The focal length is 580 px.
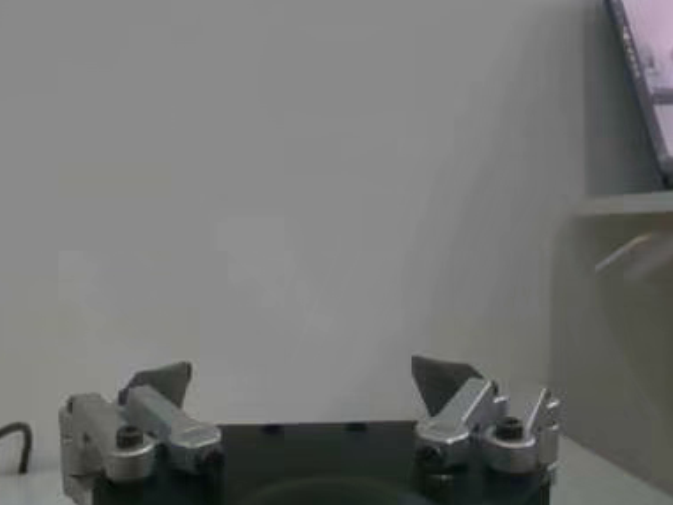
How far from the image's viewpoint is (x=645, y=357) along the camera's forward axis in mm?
678

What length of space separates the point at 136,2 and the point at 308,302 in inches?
12.88

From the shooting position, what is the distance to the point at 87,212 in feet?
1.704

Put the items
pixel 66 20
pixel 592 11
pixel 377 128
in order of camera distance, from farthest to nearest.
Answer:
pixel 592 11
pixel 377 128
pixel 66 20

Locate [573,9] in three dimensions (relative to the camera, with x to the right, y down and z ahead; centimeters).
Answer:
(25.4, -26.2, 64.4)

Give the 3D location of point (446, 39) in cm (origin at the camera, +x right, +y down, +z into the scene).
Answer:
(11.1, -21.9, 60.6)

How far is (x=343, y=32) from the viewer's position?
0.577 meters

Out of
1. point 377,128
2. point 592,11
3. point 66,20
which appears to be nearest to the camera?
point 66,20

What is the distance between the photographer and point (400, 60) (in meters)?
0.594

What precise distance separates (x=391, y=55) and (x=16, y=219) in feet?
1.290

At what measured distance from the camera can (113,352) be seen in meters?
0.531

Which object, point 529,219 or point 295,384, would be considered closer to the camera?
point 295,384

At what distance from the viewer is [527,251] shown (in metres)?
0.639

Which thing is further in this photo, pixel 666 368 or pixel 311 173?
pixel 666 368

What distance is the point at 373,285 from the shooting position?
0.595 meters

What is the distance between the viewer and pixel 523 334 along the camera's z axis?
0.641 m

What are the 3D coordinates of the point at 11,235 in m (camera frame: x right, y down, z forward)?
(-0.295, -0.015, 0.503)

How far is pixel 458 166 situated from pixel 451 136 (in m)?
0.032

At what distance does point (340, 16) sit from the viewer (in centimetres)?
57.5

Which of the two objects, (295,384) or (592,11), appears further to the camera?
(592,11)

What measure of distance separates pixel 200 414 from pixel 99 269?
169 millimetres

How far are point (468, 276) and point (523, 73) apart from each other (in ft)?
0.732

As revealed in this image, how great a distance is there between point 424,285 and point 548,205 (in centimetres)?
16.3
